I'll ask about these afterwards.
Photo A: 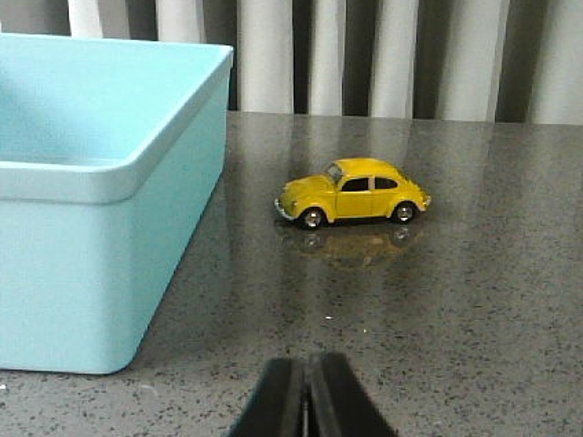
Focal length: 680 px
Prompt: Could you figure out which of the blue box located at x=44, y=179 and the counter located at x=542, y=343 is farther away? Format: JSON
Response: {"result": "counter"}

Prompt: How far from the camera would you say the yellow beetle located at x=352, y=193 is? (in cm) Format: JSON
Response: {"result_cm": 46.7}

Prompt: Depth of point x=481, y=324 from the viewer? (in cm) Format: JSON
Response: {"result_cm": 36.7}

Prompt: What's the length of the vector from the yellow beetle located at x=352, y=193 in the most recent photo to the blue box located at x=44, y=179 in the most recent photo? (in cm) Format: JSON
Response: {"result_cm": 24.3}

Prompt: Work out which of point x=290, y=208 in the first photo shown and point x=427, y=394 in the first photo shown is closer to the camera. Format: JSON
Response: {"result": "point x=427, y=394 in the first photo shown"}

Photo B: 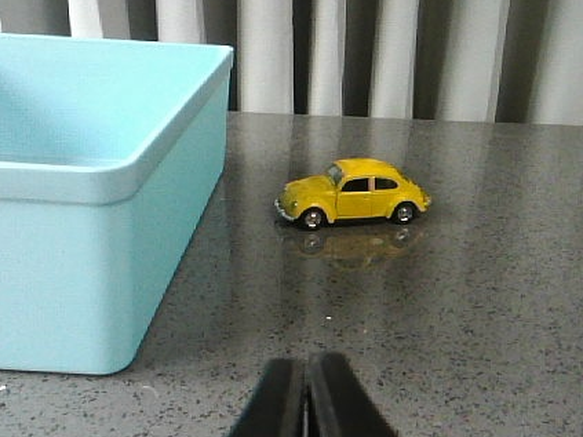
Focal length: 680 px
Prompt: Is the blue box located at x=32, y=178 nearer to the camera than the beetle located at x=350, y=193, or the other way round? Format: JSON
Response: {"result": "blue box"}

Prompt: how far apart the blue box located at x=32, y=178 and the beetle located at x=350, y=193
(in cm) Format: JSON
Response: {"result_cm": 24.5}

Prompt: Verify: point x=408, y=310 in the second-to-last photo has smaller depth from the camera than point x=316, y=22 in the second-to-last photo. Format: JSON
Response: {"result": true}

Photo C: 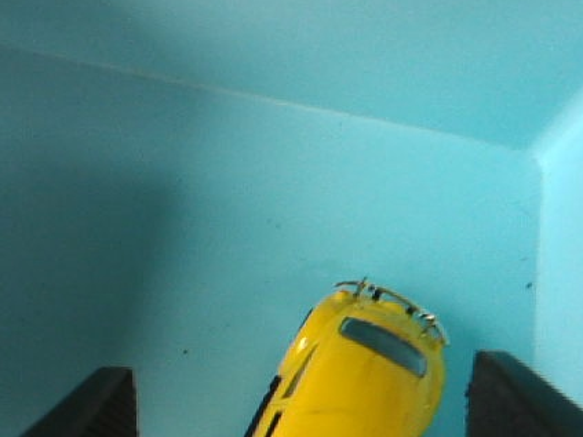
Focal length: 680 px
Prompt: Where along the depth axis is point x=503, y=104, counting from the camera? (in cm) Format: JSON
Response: {"result_cm": 23.3}

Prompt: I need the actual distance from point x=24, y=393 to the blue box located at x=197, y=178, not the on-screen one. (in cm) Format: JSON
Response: {"result_cm": 8.8}

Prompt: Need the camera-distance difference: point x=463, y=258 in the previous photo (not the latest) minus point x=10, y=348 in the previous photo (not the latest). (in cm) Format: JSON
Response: {"result_cm": 13.0}

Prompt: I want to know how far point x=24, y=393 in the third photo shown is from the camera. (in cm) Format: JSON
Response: {"result_cm": 21.1}

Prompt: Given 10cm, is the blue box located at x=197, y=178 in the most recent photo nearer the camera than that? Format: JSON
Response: {"result": false}

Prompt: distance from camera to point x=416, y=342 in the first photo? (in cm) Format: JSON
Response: {"result_cm": 34.9}

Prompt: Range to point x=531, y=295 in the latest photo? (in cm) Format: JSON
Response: {"result_cm": 23.6}

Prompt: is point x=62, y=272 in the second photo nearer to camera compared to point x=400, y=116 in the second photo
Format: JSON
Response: {"result": true}

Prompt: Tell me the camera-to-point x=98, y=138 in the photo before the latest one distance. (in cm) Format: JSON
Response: {"result_cm": 57.5}

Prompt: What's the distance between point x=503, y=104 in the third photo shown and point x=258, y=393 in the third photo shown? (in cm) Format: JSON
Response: {"result_cm": 12.8}

